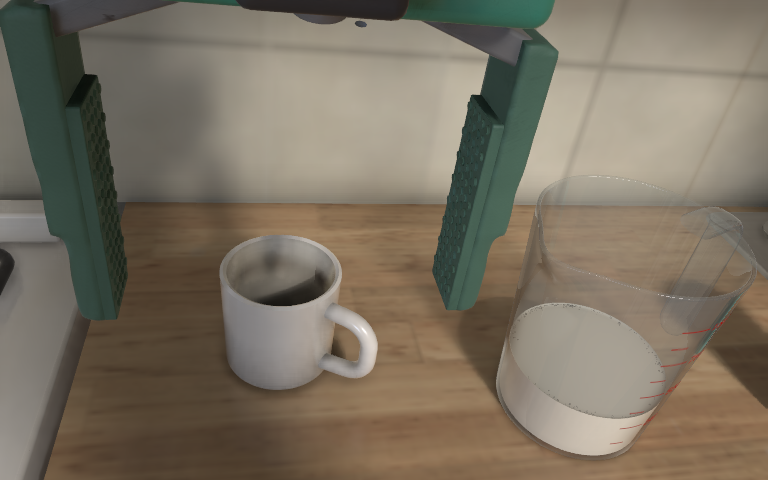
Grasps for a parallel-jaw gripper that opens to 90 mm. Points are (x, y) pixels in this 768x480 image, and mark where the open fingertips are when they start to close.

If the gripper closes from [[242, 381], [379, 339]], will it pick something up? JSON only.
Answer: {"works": false, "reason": "slips"}

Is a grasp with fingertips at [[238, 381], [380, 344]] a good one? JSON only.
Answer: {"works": false, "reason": "slips"}

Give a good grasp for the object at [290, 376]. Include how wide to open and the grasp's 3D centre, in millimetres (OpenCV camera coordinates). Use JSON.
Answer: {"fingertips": [[219, 338], [350, 300]], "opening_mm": 90, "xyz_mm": [-62, 50, 390]}

